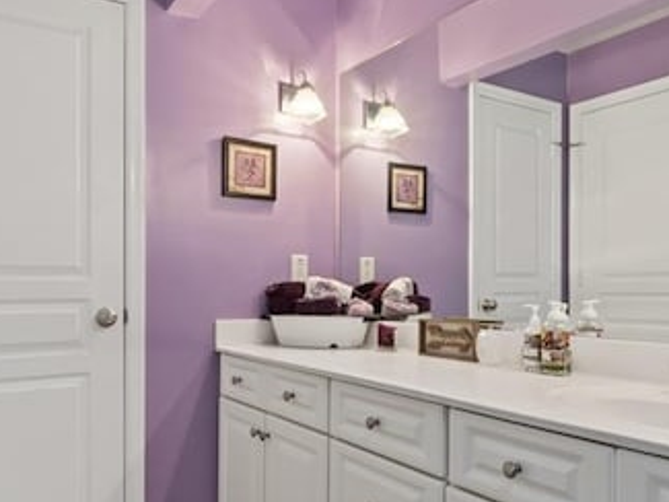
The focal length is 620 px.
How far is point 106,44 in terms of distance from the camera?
2.23 metres

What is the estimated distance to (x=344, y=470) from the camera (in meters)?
1.56

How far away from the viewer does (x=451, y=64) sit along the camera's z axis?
2.16 m

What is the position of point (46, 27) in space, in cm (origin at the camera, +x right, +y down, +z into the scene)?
(-95, -73, 213)

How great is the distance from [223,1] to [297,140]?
0.60 metres

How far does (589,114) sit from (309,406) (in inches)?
43.6

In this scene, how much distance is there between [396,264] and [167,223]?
87 cm

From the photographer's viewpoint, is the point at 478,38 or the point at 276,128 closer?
the point at 478,38

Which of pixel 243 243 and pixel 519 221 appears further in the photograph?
pixel 243 243

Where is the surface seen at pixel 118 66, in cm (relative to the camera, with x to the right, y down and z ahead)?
(-76, -64, 225)

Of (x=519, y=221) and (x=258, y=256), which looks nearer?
(x=519, y=221)

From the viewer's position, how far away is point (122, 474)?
2.14m

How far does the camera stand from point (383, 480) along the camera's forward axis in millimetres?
1422

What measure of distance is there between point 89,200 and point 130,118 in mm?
331

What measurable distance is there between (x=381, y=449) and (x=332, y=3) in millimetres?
2058

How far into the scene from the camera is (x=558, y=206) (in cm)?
174

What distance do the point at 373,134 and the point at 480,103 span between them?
583mm

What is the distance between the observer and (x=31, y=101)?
6.81ft

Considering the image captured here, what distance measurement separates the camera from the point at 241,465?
210 cm

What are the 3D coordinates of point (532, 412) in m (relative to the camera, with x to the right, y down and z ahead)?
(0.35, 0.29, 1.08)

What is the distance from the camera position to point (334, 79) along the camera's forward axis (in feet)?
9.02
